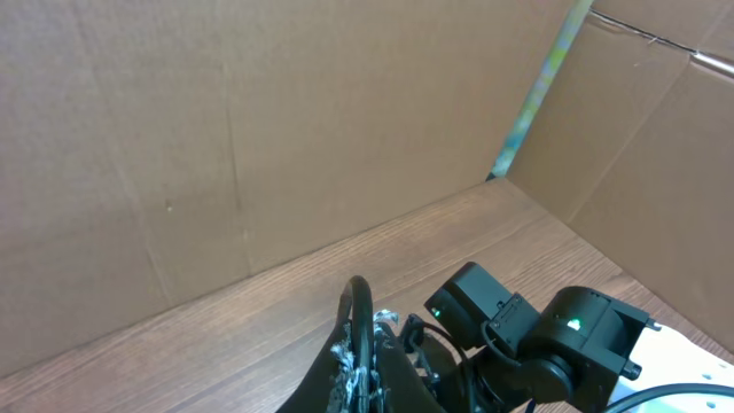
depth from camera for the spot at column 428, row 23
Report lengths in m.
Depth: 0.569 m.
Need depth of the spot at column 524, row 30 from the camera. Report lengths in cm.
The depth is 71.1 cm.
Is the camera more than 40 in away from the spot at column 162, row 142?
no
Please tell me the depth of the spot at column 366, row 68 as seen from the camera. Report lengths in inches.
Estimated at 22.1 in.
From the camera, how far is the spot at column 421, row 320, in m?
Around 0.435 m.
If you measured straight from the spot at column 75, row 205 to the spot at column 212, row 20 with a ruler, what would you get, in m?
Approximately 0.281 m.
